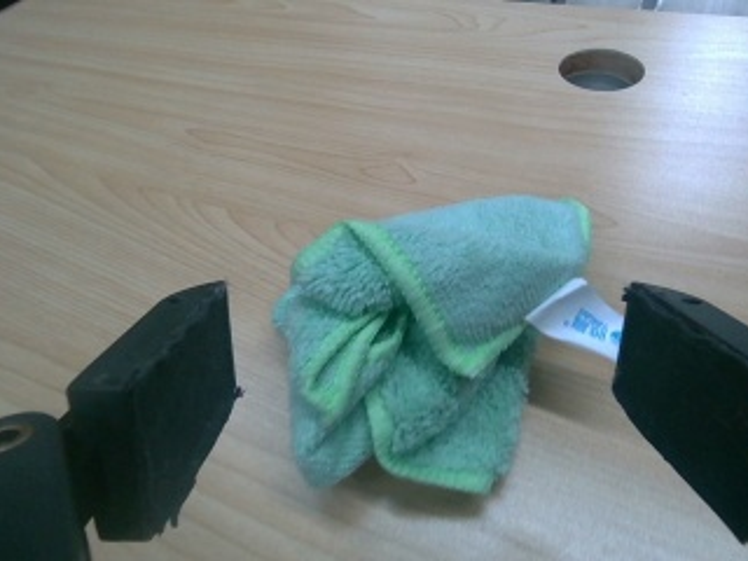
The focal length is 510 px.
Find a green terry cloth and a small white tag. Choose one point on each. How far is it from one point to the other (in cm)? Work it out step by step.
Green terry cloth: pixel (419, 286), depth ≈ 14.9 cm
Small white tag: pixel (571, 319), depth ≈ 16.4 cm
Offset in the image plane ≈ 5.1 cm
Depth offset = 16.4 - 14.9 = 1.5 cm
Total distance = √(offset in the image plane² + depth offset²) = √(5.1² + 1.5²) = 5.3 cm
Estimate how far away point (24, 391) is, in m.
0.211
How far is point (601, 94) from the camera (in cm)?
29.5
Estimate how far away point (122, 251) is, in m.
0.258
